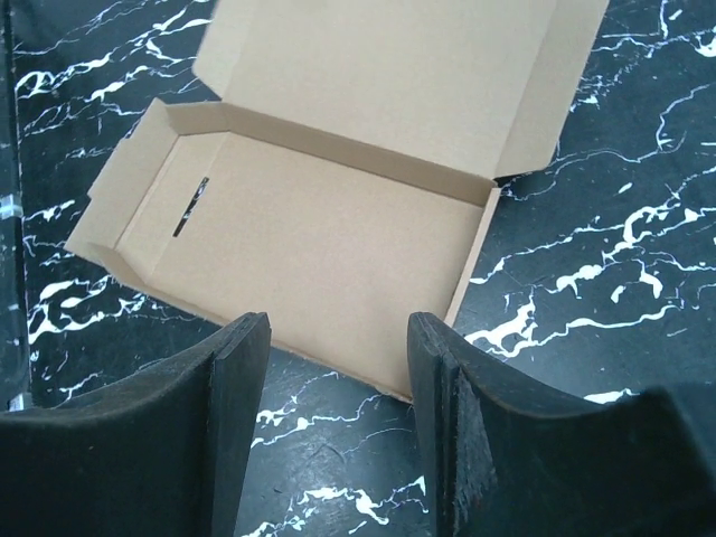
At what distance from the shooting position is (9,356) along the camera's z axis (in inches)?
12.09

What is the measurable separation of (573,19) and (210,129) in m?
0.25

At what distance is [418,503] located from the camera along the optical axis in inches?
9.44

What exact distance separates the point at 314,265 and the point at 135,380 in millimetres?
203

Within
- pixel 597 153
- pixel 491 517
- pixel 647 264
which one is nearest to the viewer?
pixel 491 517

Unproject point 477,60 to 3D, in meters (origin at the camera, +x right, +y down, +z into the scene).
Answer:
(0.076, -0.135, 0.279)

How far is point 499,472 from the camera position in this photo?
64mm

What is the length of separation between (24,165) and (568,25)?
415 millimetres

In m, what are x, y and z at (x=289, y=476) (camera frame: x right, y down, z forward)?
(-0.040, 0.118, 0.254)

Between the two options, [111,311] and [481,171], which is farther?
[111,311]

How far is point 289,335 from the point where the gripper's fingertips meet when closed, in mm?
134

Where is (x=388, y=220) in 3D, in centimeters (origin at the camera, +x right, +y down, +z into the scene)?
(2.0, -3.4, 28.9)

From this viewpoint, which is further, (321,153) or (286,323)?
(321,153)

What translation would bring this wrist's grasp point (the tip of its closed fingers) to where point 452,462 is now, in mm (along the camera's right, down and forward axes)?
(28, 23, -57)

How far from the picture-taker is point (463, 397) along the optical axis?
8.4 cm

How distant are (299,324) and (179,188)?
0.14 m

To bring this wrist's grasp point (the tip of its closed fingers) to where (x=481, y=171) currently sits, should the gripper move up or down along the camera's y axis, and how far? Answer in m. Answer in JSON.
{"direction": "up", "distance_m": 0.076}

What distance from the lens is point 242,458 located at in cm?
12.2

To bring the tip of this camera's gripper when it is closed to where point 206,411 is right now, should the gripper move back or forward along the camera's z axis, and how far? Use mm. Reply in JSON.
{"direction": "back", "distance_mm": 58}

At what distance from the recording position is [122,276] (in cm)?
28.8

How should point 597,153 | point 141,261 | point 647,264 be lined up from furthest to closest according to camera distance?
point 141,261 > point 597,153 > point 647,264

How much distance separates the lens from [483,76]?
27.7 centimetres

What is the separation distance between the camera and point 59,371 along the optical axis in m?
0.29

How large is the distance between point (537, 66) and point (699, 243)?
0.470 ft

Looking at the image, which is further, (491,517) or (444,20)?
(444,20)

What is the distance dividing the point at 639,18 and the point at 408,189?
8.12 inches

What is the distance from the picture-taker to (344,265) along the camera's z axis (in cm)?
28.4
